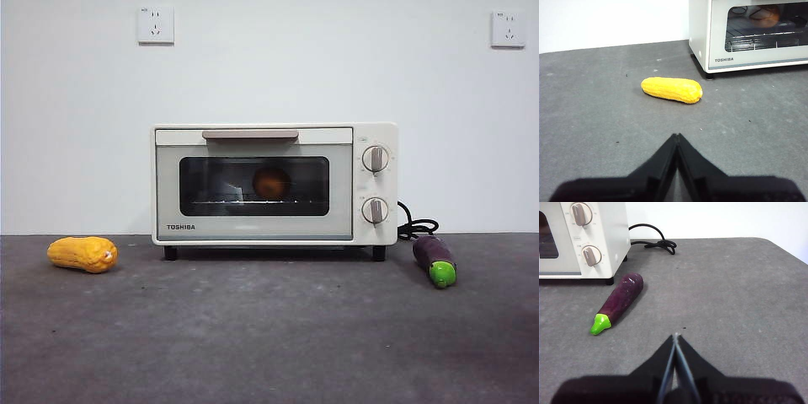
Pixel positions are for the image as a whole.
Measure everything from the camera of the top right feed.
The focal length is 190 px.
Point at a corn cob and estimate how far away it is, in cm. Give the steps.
Pixel: (671, 89)
Opposite edges: (670, 99), (673, 78)
Span in pixels = √((673 − 670)² + (99 − 78)²) = 21 px
Actual span ≈ 4.1 cm
Depth = focal length × actual span / span in pixels = 190 × 4.1 / 21 = 37.1 cm
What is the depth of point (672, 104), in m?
0.375
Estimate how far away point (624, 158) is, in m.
0.268
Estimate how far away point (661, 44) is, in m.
0.698
